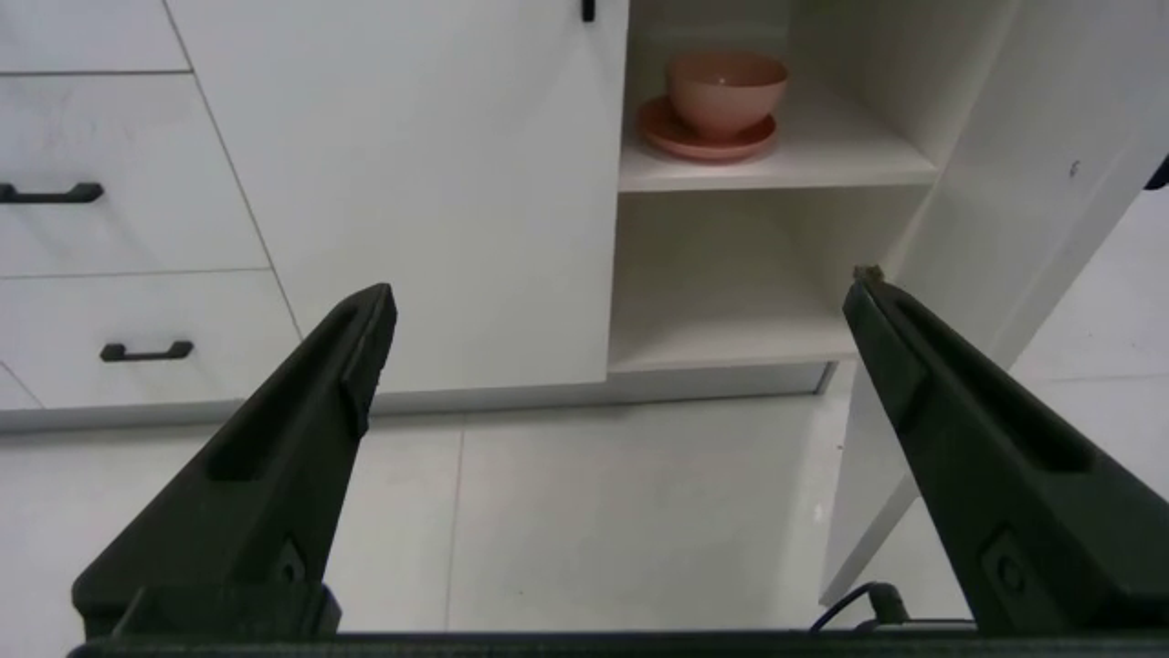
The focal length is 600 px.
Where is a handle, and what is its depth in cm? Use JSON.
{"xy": [86, 192], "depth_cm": 57.9}
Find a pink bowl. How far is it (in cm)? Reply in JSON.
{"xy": [737, 103], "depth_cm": 66.0}
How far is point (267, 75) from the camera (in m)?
0.53
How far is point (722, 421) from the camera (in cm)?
89.6
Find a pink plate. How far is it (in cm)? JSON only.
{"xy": [667, 134], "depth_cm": 69.1}
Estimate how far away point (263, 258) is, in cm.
65.3
